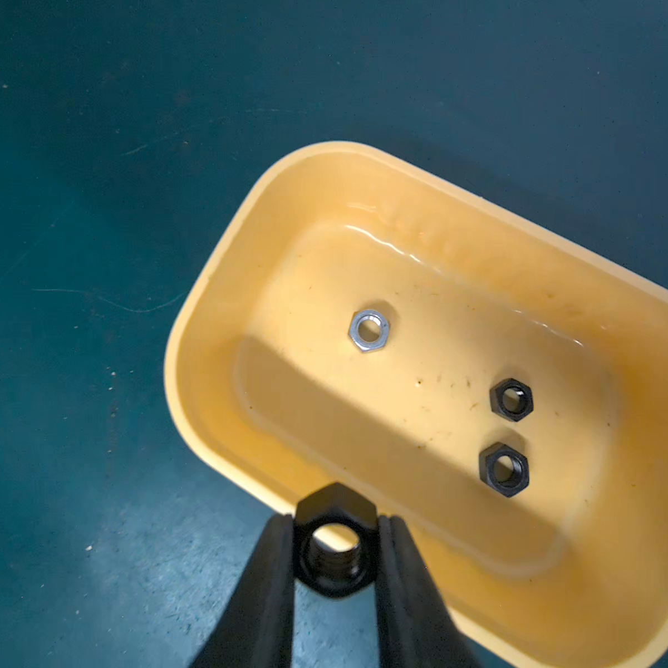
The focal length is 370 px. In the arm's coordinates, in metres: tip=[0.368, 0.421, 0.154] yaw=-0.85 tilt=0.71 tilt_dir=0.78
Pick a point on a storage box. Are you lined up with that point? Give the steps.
Storage box: pixel (232, 272)
Where the gripper would land if lowered straight down: (327, 541)
Error right in the image ~ -0.055 m
Error up in the image ~ 0.100 m
Image right, in the arm's axes = (cos(yaw), sin(yaw)) = (cos(-0.85), sin(-0.85)) = (0.660, -0.751)
Image up, in the arm's axes = (-sin(yaw), cos(yaw)) = (0.751, 0.660)
Move = error right * image right + error up * image up = -0.055 * (0.660, -0.751) + 0.100 * (0.751, 0.660) = (0.039, 0.107) m
Goal = tip + move = (0.368, 0.421) + (0.039, 0.107) = (0.407, 0.528) m
Length of the move = sqrt(0.039**2 + 0.107**2) = 0.114 m
Lined up (within 0.02 m)? 0.114 >= 0.02, so no
